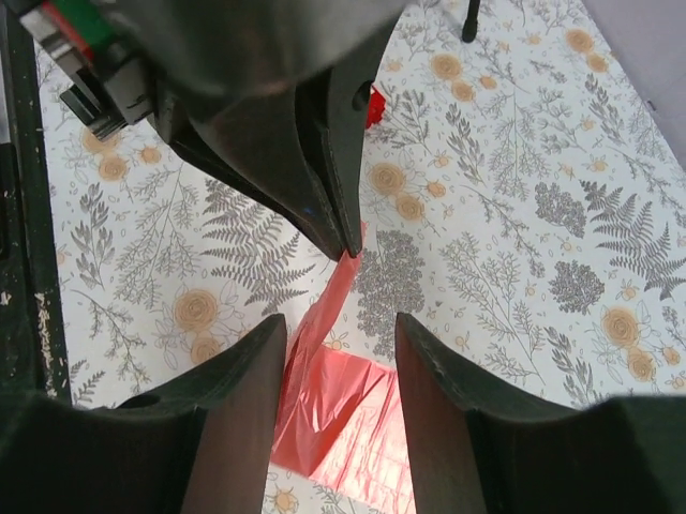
[request] Estimate the distance from the camera to the surface at 621,174.
Options: 26 cm | 50 cm
[reply] 50 cm
[request] So how far away from us is the surface at 366,302 in this picture?
Options: 20 cm | 41 cm | 10 cm | 5 cm
[reply] 41 cm
[request] The surface at 280,85 — depth?
Options: 13 cm | 4 cm | 7 cm | 2 cm
[reply] 7 cm
[request] Estimate how far the surface at 170,216 lies from the surface at 366,302 in the physical scene.
Options: 34 cm | 21 cm | 13 cm | 8 cm
[reply] 21 cm
[request] If you measured from the camera, would the surface at 59,329 or the surface at 631,271 be closer?
Options: the surface at 59,329 | the surface at 631,271
[reply] the surface at 59,329
